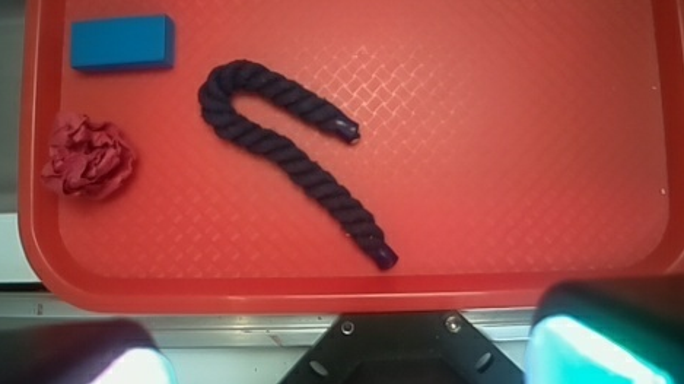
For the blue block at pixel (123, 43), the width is 3.1 cm.
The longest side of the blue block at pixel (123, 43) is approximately 6.2 cm.
